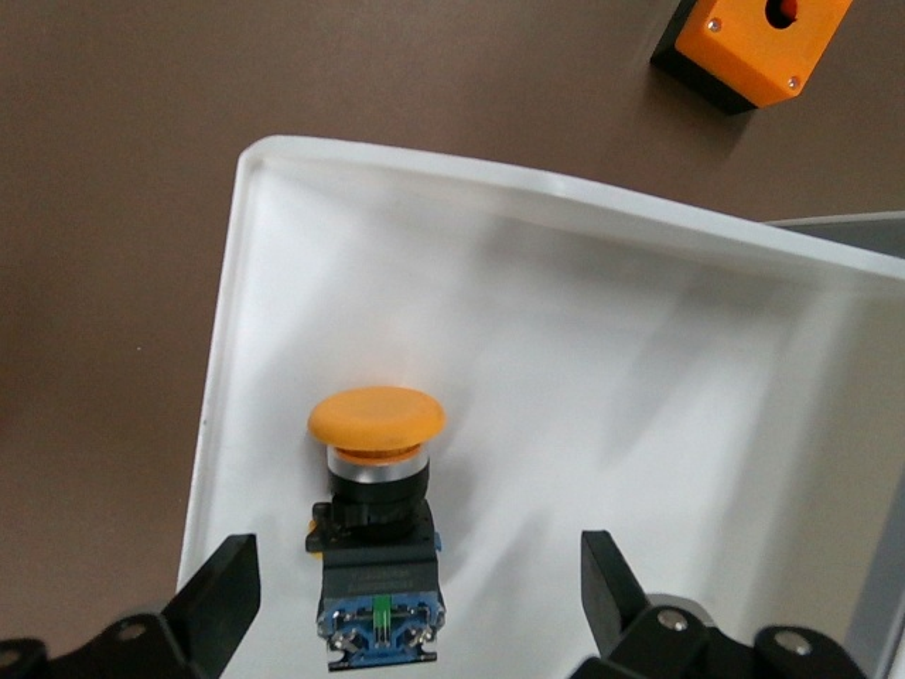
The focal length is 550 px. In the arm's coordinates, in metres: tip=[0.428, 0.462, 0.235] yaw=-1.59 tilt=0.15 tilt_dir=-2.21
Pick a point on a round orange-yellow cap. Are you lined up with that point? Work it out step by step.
Round orange-yellow cap: pixel (372, 418)
Where the gripper would land: (419, 541)
Gap right in the picture ≈ -0.012 m
Gap up in the picture ≈ 0.043 m
Picture right, in the arm's axes = (cos(yaw), sin(yaw)) = (cos(-1.59), sin(-1.59)) = (-0.019, -1.000)
Picture up, in the arm's axes = (-sin(yaw), cos(yaw)) = (1.000, -0.019)
Move = gap right × picture right + gap up × picture up = -0.012 × (-0.019, -1.000) + 0.043 × (1.000, -0.019) = (0.043, 0.011) m
Target = tip + move = (0.428, 0.462) + (0.043, 0.011) = (0.471, 0.473) m
Length of the move = √(0.043² + 0.011²) = 0.044 m
Lined up (within 0.02 m)? 0.044 ≥ 0.02, so no
